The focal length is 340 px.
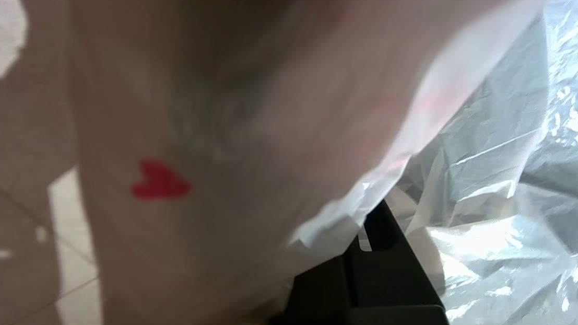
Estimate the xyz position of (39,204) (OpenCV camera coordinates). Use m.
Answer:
(-0.221, 0.037, 0.304)

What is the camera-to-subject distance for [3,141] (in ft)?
0.886

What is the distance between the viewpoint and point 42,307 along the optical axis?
1.177 ft

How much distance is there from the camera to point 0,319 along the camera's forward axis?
13.78 inches

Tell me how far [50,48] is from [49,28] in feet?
0.045

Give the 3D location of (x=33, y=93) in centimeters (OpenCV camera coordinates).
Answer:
(-19.3, -5.2, 26.0)

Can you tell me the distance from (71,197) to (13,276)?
0.106 m

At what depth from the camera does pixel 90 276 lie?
35.9 cm

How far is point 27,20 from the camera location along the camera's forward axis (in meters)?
0.237

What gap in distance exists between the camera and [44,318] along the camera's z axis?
366 mm

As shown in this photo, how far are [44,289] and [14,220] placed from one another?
0.090 meters

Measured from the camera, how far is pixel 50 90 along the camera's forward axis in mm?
263

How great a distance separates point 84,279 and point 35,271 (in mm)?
43

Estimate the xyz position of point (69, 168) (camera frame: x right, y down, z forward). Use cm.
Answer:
(-19.0, 0.5, 29.6)

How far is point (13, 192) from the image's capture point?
292 millimetres

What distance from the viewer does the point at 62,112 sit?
0.273m

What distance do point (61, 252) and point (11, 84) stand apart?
167 mm
